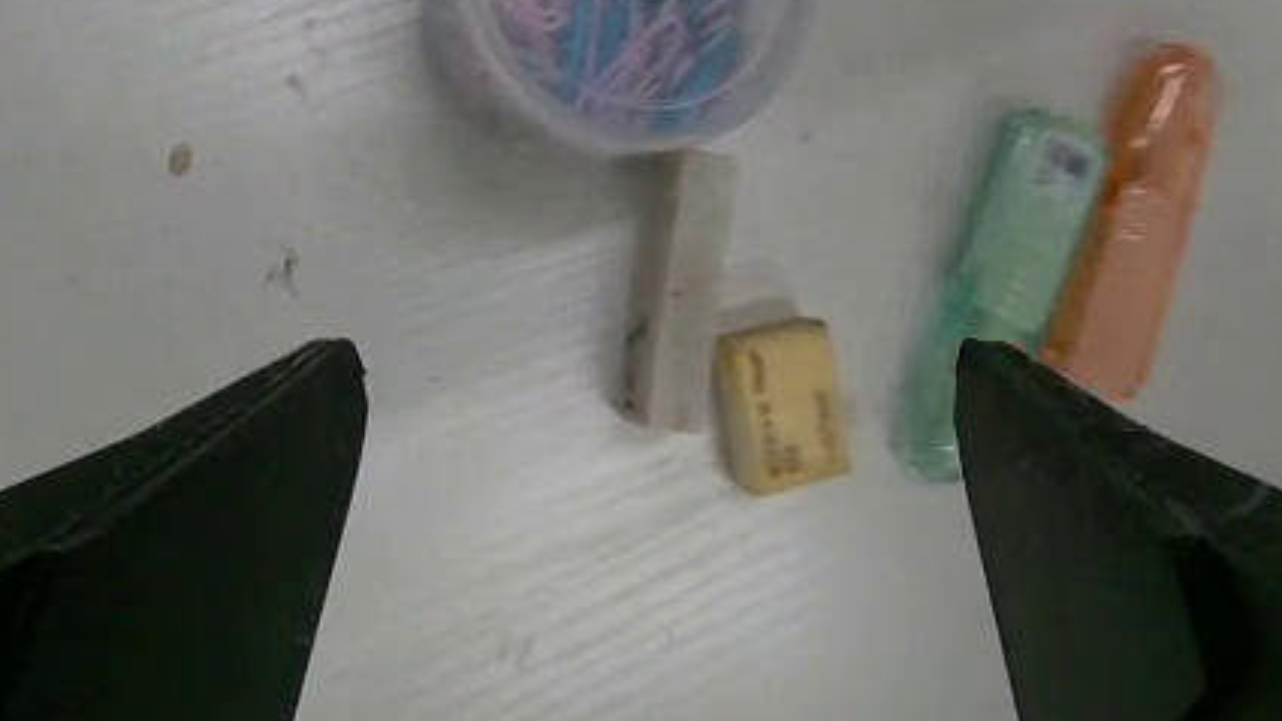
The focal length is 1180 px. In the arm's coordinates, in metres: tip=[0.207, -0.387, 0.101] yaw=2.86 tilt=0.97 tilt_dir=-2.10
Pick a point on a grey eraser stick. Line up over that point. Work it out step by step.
Grey eraser stick: pixel (683, 282)
Going straight down, the gripper lands at: (514, 337)
Gap right in the image ≈ 0.029 m
Gap up in the image ≈ 0.011 m
Image right, in the arm's axes = (cos(yaw), sin(yaw)) = (cos(2.86), sin(2.86)) = (-0.961, 0.278)
Image up, in the arm's axes = (-sin(yaw), cos(yaw)) = (-0.278, -0.961)
Move = gap right × image right + gap up × image up = 0.029 × (-0.961, 0.278) + 0.011 × (-0.278, -0.961) = (-0.031, -0.003) m
Goal = tip + move = (0.207, -0.387) + (-0.031, -0.003) = (0.176, -0.390) m
Length of the move = √((-0.031)² + (-0.003)²) = 0.031 m
Lined up already (within 0.02 m)? 0.031 ≥ 0.02, so no
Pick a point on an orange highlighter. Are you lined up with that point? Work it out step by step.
Orange highlighter: pixel (1132, 215)
Going straight down, the gripper lands at: (514, 337)
Gap right in the image ≈ 0.138 m
Gap up in the image ≈ 0.025 m
Image right, in the arm's axes = (cos(yaw), sin(yaw)) = (cos(2.86), sin(2.86)) = (-0.961, 0.278)
Image up, in the arm's axes = (-sin(yaw), cos(yaw)) = (-0.278, -0.961)
Move = gap right × image right + gap up × image up = 0.138 × (-0.961, 0.278) + 0.025 × (-0.278, -0.961) = (-0.140, 0.014) m
Goal = tip + move = (0.207, -0.387) + (-0.140, 0.014) = (0.067, -0.373) m
Length of the move = √((-0.140)² + 0.014²) = 0.141 m
Lined up (within 0.02 m)? 0.141 ≥ 0.02, so no
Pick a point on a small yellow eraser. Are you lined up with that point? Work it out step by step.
Small yellow eraser: pixel (782, 402)
Going straight down, the gripper lands at: (514, 337)
Gap right in the image ≈ 0.053 m
Gap up in the image ≈ -0.014 m
Image right, in the arm's axes = (cos(yaw), sin(yaw)) = (cos(2.86), sin(2.86)) = (-0.961, 0.278)
Image up, in the arm's axes = (-sin(yaw), cos(yaw)) = (-0.278, -0.961)
Move = gap right × image right + gap up × image up = 0.053 × (-0.961, 0.278) + (-0.014) × (-0.278, -0.961) = (-0.047, 0.028) m
Goal = tip + move = (0.207, -0.387) + (-0.047, 0.028) = (0.160, -0.359) m
Length of the move = √((-0.047)² + 0.028²) = 0.055 m
Lined up (within 0.02 m)? 0.055 ≥ 0.02, so no
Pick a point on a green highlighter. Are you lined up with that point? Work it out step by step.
Green highlighter: pixel (996, 288)
Going straight down, the gripper lands at: (514, 337)
Gap right in the image ≈ 0.103 m
Gap up in the image ≈ 0.009 m
Image right, in the arm's axes = (cos(yaw), sin(yaw)) = (cos(2.86), sin(2.86)) = (-0.961, 0.278)
Image up, in the arm's axes = (-sin(yaw), cos(yaw)) = (-0.278, -0.961)
Move = gap right × image right + gap up × image up = 0.103 × (-0.961, 0.278) + 0.009 × (-0.278, -0.961) = (-0.101, 0.020) m
Goal = tip + move = (0.207, -0.387) + (-0.101, 0.020) = (0.106, -0.367) m
Length of the move = √((-0.101)² + 0.020²) = 0.103 m
Lined up (within 0.02 m)? 0.103 ≥ 0.02, so no
